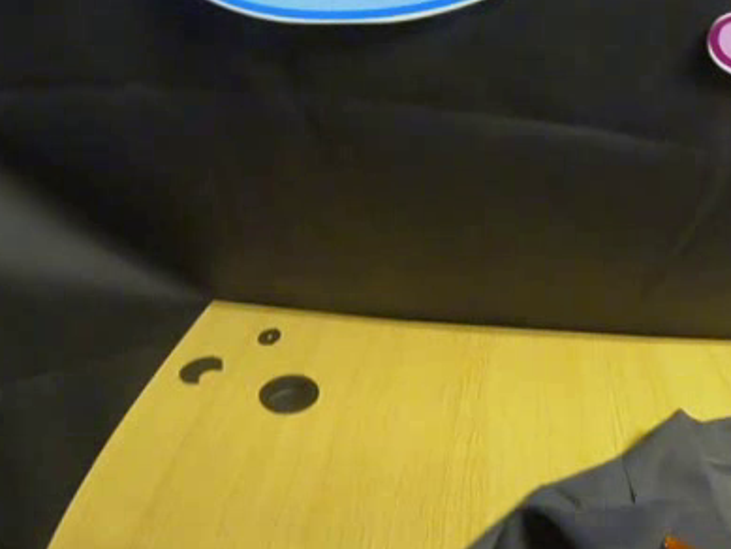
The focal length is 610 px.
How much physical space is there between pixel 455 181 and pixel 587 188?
0.105 metres

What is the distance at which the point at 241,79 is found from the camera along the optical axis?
0.439m

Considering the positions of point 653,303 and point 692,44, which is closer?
point 692,44

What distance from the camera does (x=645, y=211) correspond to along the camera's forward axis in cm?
44.7

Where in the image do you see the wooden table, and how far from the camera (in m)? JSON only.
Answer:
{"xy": [239, 534], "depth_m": 0.401}

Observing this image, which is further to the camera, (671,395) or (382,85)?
(671,395)

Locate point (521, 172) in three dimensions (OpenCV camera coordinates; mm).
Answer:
(118, -91, 450)

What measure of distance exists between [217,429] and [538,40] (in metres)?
0.432

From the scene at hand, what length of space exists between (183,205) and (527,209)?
0.317 meters

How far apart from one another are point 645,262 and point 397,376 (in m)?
0.257

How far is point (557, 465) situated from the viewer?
1.419 ft

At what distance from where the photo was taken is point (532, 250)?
1.659ft

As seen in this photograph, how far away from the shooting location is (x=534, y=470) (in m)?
0.431

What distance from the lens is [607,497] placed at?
386mm

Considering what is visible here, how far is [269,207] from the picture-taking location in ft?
1.756

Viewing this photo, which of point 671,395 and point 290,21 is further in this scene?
point 671,395

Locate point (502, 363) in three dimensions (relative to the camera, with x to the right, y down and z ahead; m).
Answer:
(0.129, 0.097, 0.558)

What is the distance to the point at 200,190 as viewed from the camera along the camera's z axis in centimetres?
53.1
